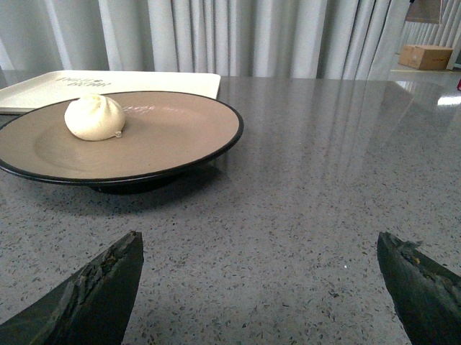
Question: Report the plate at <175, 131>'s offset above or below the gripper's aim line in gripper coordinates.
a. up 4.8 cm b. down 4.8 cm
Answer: b. down 4.8 cm

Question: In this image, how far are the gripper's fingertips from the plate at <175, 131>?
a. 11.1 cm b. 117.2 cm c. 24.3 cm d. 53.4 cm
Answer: c. 24.3 cm

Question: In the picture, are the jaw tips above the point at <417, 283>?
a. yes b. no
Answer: a. yes

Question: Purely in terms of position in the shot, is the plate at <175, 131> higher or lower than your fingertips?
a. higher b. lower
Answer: a. higher

